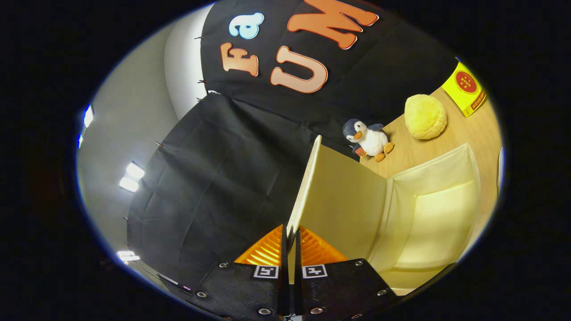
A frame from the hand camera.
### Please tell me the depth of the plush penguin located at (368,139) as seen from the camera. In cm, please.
52.8 cm.

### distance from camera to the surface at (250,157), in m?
0.903 m.

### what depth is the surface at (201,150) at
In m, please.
0.825 m.

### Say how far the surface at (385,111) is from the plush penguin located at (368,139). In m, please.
0.319 m.

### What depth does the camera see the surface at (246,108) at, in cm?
99.2 cm.

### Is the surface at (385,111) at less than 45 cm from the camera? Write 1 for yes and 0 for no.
0

